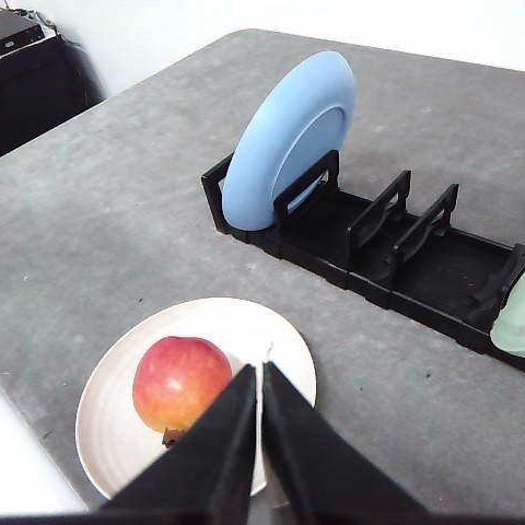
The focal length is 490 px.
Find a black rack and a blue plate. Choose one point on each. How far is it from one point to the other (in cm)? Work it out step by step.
Black rack: pixel (443, 276), depth ≈ 47.1 cm
Blue plate: pixel (303, 119), depth ≈ 43.5 cm
Difference in the image plane ≈ 19.4 cm
Depth difference = 47.1 − 43.5 = 3.6 cm
Total distance = √(difference in the image plane² + depth difference²) = √(19.4² + 3.6²) = 19.7 cm
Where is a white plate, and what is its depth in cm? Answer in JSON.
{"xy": [115, 443], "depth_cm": 40.5}
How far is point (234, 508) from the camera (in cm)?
7.9
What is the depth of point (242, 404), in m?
0.10
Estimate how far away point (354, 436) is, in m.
0.38
